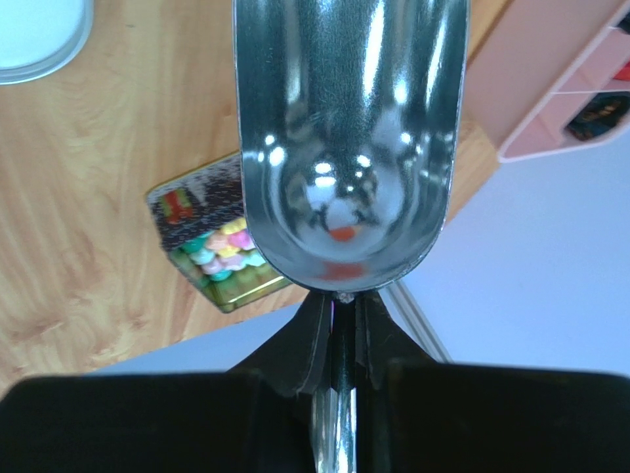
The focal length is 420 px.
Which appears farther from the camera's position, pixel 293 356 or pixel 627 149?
pixel 627 149

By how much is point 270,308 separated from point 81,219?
14.93 inches

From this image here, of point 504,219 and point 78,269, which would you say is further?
point 504,219

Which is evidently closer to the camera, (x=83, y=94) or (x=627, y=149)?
(x=83, y=94)

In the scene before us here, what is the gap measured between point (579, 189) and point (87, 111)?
546mm

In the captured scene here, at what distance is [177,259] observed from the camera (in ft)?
1.197

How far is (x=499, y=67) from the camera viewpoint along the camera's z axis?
1.112 feet

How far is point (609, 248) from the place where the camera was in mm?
504

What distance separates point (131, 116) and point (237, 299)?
0.799 ft

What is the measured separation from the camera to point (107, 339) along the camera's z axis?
49.8 centimetres

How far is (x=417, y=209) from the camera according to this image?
4.29 inches

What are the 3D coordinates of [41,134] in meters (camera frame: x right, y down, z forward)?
(-0.155, -0.058, 0.248)

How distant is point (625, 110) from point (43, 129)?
53.7cm

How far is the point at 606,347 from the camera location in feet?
1.740

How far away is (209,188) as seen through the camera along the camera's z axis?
32.0 centimetres

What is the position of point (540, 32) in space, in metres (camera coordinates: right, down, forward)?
(0.169, -0.152, 0.303)

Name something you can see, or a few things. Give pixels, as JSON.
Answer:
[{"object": "metal scoop", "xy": [350, 138]}]

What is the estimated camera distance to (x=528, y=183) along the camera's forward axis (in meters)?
0.580
